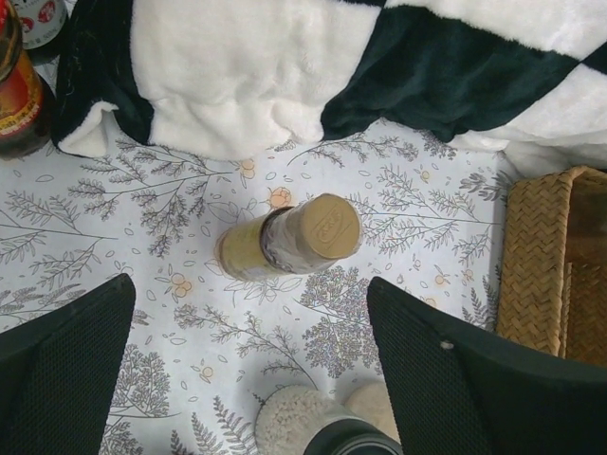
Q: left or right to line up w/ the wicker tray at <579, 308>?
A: Right
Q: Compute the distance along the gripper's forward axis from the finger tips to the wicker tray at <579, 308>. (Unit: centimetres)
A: 11.0 cm
